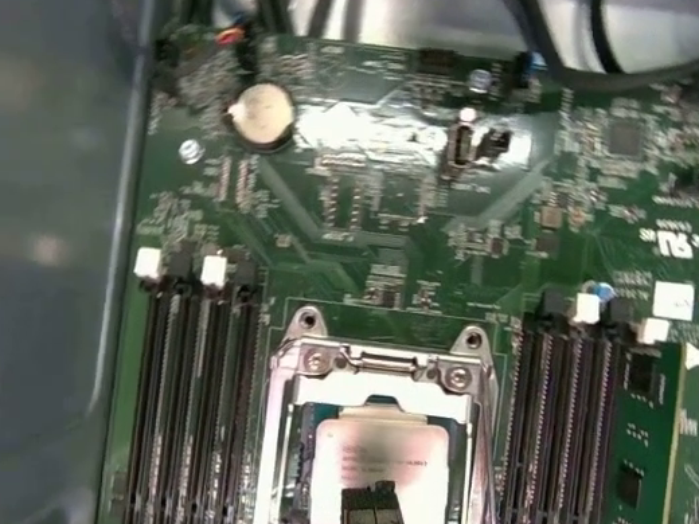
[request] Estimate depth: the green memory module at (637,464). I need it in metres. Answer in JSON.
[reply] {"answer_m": 0.159}
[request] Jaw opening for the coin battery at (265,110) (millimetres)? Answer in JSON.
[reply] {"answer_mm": 22}
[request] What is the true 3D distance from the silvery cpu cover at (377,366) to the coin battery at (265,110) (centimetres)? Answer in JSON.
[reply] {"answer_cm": 9.1}
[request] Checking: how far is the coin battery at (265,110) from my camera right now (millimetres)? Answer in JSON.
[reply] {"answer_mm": 175}
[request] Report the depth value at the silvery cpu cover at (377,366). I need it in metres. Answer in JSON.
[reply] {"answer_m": 0.174}
